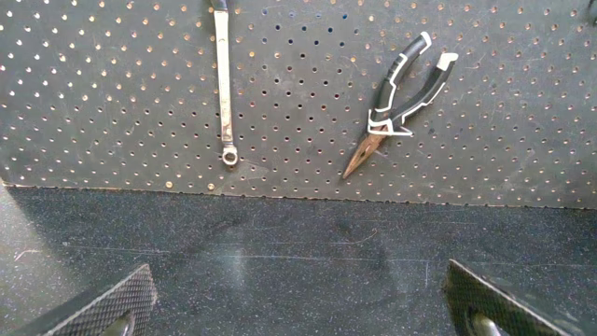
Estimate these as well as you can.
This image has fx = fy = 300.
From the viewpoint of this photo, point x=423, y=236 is 0.332m away.
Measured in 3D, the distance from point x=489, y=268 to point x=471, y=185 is 0.114m.
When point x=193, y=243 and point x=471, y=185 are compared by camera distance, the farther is point x=471, y=185.
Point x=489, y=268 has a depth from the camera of 0.297m.
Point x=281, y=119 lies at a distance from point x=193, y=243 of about 0.162m.
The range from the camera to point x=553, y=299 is 0.270m.
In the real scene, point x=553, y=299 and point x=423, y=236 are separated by 0.118m, point to point.
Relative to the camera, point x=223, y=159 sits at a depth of 0.358m.
